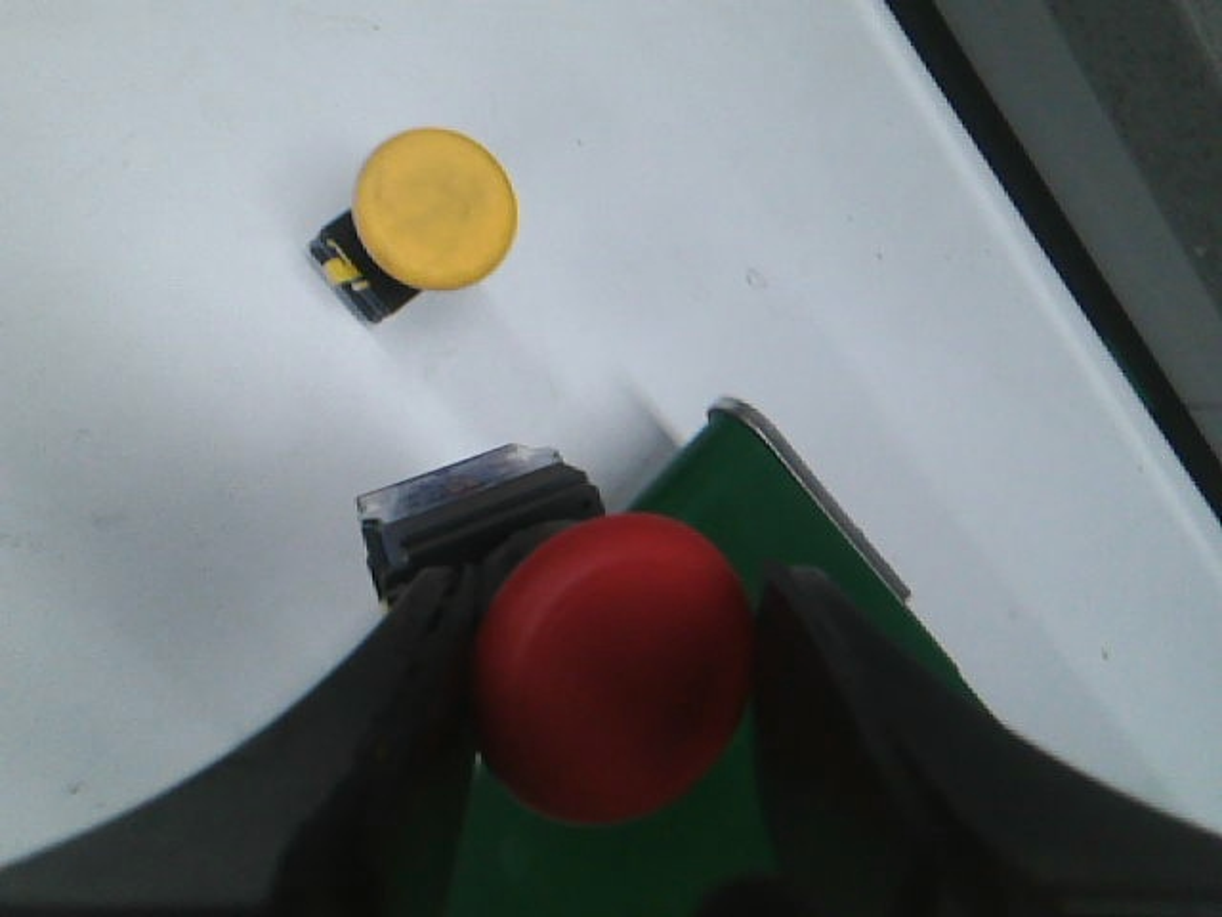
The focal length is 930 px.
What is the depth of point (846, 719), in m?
0.09
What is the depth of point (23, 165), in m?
0.25
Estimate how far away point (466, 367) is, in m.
0.30
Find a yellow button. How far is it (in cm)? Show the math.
Pixel: (434, 205)
Endpoints: (354, 209), (516, 209)
Apparent size = 516 − 354 = 162 px
Physical size ≈ 3.8 cm
Depth = focal length × physical size ÷ apparent size = 930 × 3.8 ÷ 162 = 21.8 cm
